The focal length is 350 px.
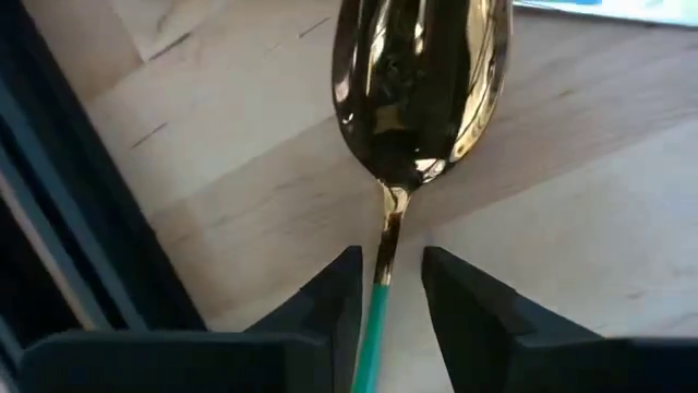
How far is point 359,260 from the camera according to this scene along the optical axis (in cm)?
9.5

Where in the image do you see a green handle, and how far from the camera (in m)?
(372, 333), 0.116 m

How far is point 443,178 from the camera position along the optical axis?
10.7 cm

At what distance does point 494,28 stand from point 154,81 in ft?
0.347

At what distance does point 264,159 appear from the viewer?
0.116 meters

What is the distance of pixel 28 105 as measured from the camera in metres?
0.113

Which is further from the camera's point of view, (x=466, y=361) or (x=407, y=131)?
(x=407, y=131)

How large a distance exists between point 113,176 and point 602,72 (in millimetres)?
157

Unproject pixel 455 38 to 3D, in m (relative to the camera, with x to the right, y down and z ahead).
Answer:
(0.025, -0.038, 0.084)

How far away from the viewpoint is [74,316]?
0.130 m

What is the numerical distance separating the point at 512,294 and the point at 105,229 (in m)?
0.126

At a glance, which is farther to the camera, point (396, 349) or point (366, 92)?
point (396, 349)

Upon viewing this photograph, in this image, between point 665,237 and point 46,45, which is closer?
point 665,237

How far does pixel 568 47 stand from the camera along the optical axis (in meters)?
0.093

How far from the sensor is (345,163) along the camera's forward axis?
11.1cm

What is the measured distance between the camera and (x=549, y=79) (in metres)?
0.096

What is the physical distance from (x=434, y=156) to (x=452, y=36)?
29mm

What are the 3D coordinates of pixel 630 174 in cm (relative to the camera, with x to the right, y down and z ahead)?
(7.7, -0.7, 9.7)
